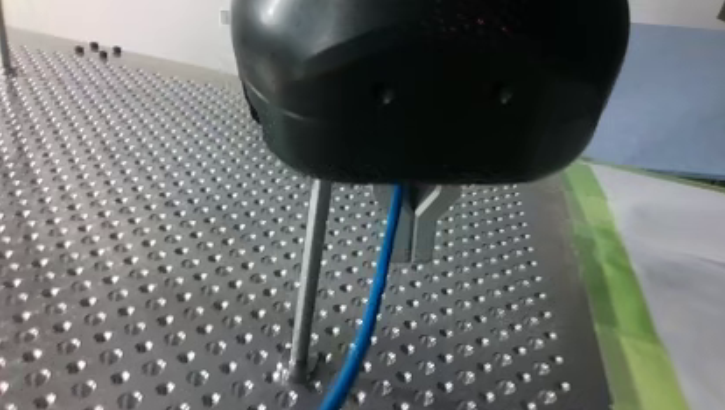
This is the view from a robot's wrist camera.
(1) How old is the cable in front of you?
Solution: I can't tell the cable's age from a photo.
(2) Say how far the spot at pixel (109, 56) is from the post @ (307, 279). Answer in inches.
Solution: 21.5 inches
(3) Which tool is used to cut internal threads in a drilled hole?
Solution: A tap
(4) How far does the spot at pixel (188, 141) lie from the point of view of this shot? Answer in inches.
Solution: 18.3 inches
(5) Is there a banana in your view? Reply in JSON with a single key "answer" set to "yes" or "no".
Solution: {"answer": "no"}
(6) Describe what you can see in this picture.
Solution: A rounded, glossy black object hangs over a grey surface full of holes, with a blue cable and a metal post below it and green tape along the surface's right side.
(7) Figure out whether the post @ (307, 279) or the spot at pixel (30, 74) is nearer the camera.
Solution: the post @ (307, 279)
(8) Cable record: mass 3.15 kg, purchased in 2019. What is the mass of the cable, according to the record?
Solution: 3.15 kg
